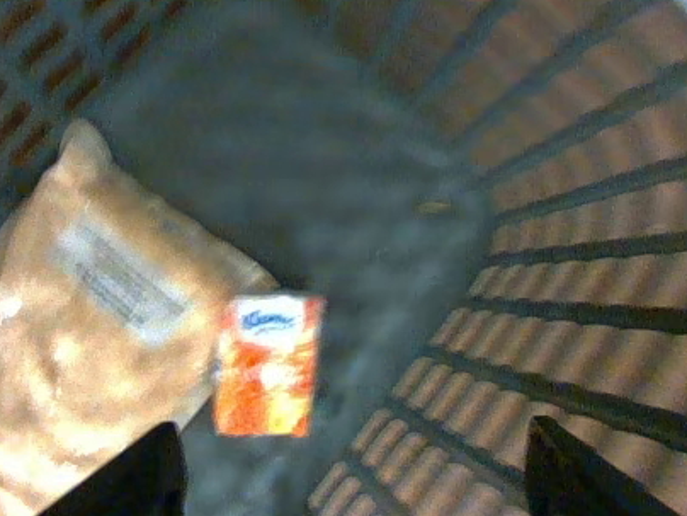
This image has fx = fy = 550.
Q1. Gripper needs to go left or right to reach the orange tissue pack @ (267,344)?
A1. Left

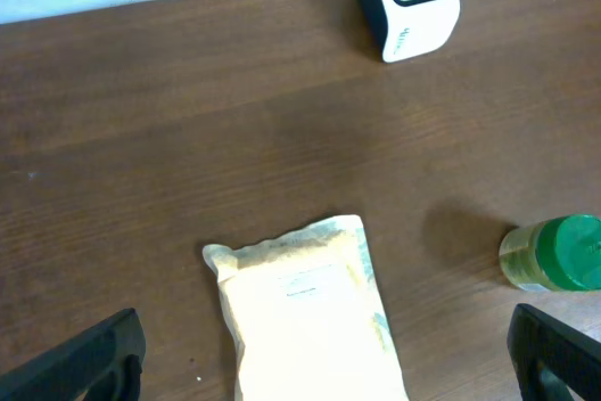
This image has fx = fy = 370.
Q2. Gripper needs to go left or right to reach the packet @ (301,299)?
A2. Left

